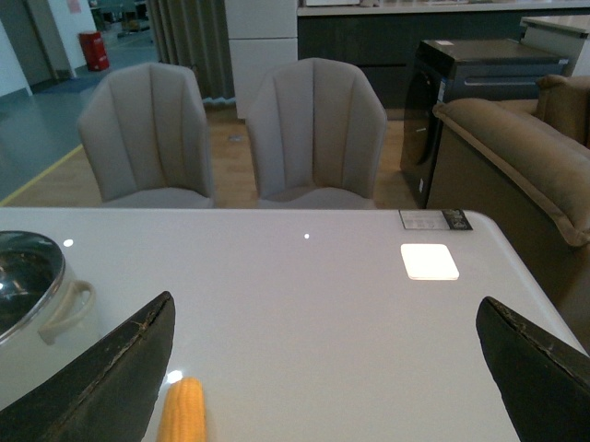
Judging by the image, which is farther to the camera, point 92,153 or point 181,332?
point 92,153

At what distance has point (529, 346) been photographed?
80 mm

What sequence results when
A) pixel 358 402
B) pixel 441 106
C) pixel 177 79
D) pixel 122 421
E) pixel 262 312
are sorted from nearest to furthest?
pixel 122 421, pixel 358 402, pixel 262 312, pixel 177 79, pixel 441 106

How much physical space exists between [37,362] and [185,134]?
1027mm

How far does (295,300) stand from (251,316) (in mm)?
76

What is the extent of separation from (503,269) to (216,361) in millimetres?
514

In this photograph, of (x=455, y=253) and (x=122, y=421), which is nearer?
(x=122, y=421)

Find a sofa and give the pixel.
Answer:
(516, 148)

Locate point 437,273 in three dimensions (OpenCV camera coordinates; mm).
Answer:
(248, 85, 640)

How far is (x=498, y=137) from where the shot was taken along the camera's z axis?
1.302m

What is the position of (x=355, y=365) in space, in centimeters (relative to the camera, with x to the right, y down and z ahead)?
(7.9, 18.5, 48.3)

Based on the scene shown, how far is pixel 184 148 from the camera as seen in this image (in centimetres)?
131.0

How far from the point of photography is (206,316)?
55.9 cm

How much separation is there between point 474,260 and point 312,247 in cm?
30.0

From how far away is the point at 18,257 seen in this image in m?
0.466

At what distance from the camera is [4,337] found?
1.096ft

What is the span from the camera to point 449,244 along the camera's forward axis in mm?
708

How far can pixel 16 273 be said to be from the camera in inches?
18.48
